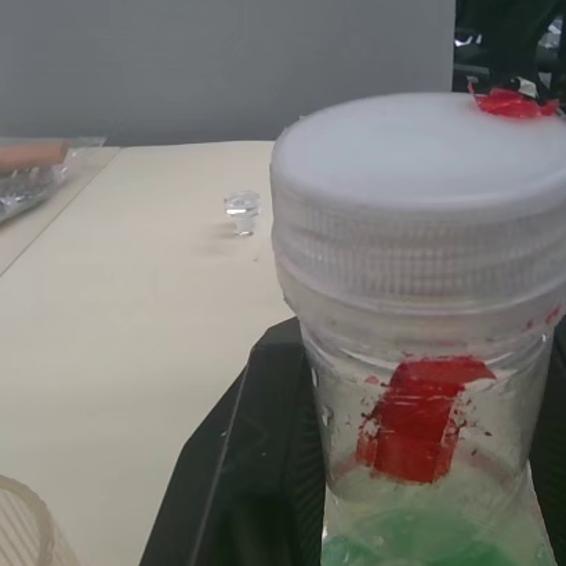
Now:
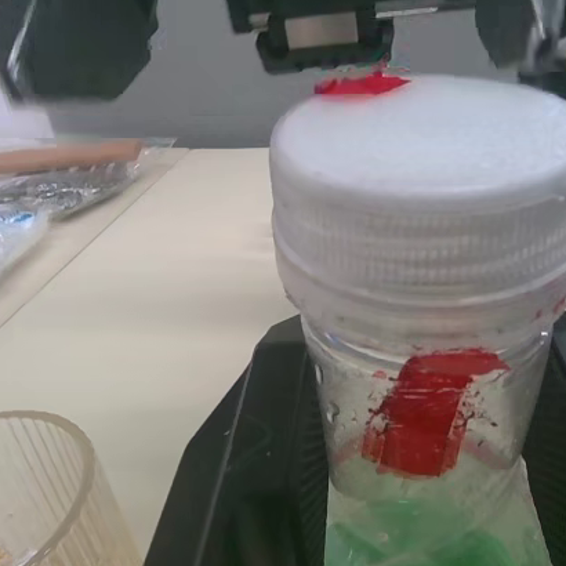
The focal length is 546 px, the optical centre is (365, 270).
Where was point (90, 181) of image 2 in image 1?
[12, 189]
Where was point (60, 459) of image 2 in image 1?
[9, 522]
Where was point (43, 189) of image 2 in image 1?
out of view
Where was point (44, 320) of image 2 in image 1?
out of view
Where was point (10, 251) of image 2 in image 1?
out of view
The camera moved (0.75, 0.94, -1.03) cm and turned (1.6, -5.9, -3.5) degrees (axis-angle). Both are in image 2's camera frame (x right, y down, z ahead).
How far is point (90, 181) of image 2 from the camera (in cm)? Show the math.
In image 1: (12, 189)
Lens distortion: too large to triangulate
Depth by eye ≈ 51.5 cm
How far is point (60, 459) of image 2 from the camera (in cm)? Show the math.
In image 1: (9, 522)
Lens distortion: too large to triangulate
Depth by eye ≈ 16.1 cm
